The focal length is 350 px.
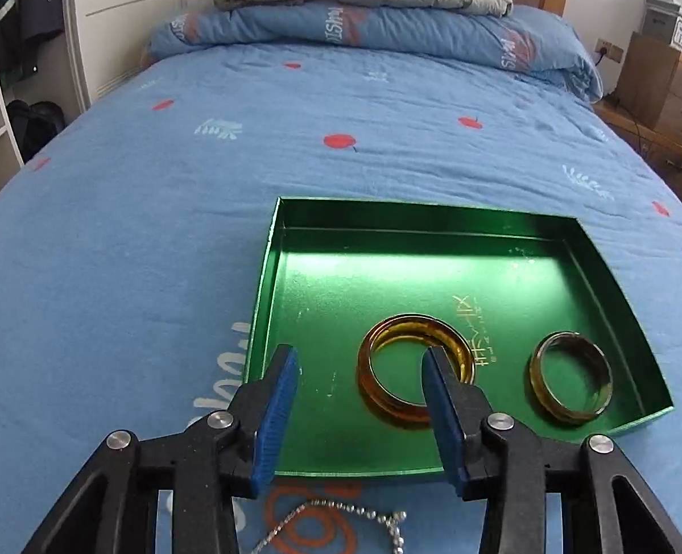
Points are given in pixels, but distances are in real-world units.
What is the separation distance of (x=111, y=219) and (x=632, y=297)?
0.58m

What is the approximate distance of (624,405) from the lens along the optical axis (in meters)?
0.20

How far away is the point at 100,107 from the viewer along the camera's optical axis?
606 mm

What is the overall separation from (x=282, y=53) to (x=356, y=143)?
59.0 cm

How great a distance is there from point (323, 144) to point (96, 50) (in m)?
1.17

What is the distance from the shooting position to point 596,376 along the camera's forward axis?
21.5 cm

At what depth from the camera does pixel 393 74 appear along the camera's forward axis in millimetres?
699

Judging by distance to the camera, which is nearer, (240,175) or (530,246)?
(530,246)

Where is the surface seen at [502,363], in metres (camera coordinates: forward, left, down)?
(0.231, -0.117, 0.064)

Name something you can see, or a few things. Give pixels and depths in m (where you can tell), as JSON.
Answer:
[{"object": "green tray", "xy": [296, 239], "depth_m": 0.306}, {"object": "wide amber bangle", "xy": [381, 398]}, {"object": "silver chain necklace", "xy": [330, 546]}, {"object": "folded duvet", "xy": [370, 28], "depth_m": 0.841}, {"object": "thinner amber bangle", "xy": [597, 398]}]

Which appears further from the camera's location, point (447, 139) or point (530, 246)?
point (447, 139)

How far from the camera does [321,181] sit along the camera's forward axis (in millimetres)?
375

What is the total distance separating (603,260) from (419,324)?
0.658 ft

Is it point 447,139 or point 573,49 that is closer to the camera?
point 447,139

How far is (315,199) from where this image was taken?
0.29 metres

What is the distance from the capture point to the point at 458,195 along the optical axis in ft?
1.24

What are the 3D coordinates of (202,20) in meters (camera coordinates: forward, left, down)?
(0.840, 0.462, -0.817)

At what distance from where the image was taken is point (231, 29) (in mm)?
859
